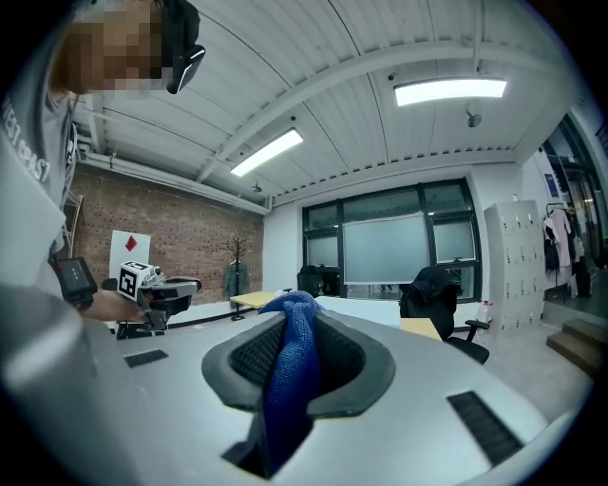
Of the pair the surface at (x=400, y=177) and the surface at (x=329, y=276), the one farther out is the surface at (x=329, y=276).
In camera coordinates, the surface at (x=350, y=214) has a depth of 3.18 meters.
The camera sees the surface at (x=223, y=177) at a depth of 2.66 meters.
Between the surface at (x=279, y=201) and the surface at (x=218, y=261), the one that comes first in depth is the surface at (x=218, y=261).
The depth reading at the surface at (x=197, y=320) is 2.29 meters.
